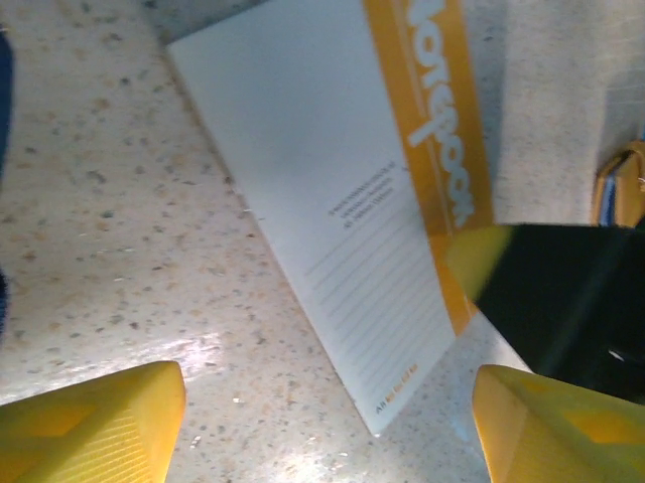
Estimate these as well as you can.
Find how much deeper the surface at (618, 220) is than the surface at (17, 117) in this image. Report lengths in metres. Answer: 0.250 meters
What depth would a depth sensor at the camera report for the surface at (240, 148) (metres)? Answer: 0.130 meters
At what distance from the camera does the surface at (57, 365) appear (metres)? Answer: 0.109 meters
Estimate depth: the surface at (73, 344). Report lengths in metres. Answer: 0.110 meters
Is the surface at (458, 155) or is the surface at (183, 156) the farther one from the camera? Answer: the surface at (458, 155)
